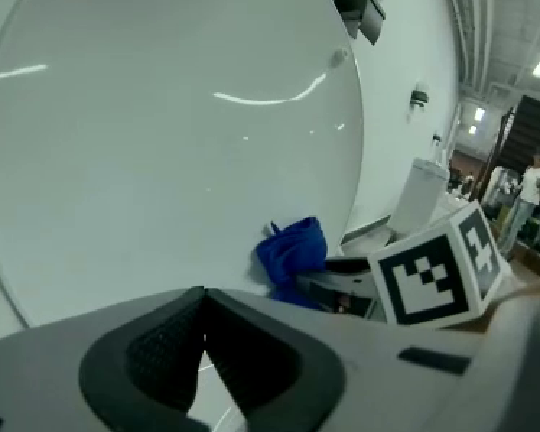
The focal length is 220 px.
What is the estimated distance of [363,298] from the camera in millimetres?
192

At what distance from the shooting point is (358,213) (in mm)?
1485

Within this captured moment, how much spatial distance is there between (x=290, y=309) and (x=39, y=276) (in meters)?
0.147

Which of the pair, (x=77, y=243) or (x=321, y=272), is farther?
(x=321, y=272)

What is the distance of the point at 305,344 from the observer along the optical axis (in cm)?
6.9

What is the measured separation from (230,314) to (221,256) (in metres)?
0.132

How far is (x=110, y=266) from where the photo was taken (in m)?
0.130

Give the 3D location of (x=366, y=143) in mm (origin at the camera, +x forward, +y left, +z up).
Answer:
(1071, -492, 342)

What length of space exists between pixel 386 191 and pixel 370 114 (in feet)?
3.151

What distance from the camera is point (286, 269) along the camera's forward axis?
0.870 ft

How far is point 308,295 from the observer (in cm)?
24.6

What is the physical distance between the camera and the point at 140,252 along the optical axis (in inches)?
5.90

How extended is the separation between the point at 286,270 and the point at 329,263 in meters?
0.057

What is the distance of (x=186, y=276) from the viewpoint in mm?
190

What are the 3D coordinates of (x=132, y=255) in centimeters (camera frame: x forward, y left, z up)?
(14.4, 10.2, -3.3)

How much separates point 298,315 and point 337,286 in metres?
0.137

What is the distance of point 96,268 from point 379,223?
7.152 ft

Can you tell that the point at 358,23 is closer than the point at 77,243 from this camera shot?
No

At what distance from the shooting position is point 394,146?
1451mm

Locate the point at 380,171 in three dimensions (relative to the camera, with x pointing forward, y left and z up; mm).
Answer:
(1423, -731, 270)

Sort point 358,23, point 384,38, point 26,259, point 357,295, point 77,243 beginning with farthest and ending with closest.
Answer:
point 384,38 > point 358,23 > point 357,295 > point 77,243 > point 26,259

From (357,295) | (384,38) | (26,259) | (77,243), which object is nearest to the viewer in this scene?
(26,259)

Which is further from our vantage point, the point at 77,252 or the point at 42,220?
the point at 77,252
